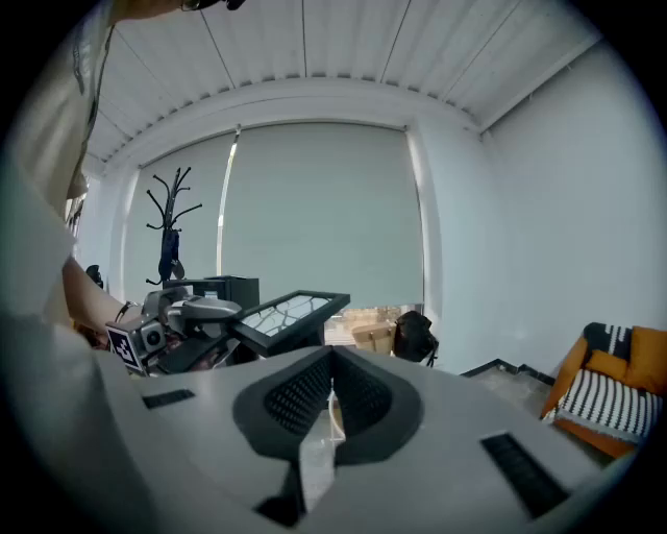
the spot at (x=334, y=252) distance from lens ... 1.23 m
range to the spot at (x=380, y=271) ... 1.25 m
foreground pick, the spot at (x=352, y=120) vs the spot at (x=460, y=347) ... The spot at (x=460, y=347)
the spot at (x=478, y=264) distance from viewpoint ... 1.11 m
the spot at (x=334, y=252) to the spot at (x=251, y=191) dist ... 0.90 m
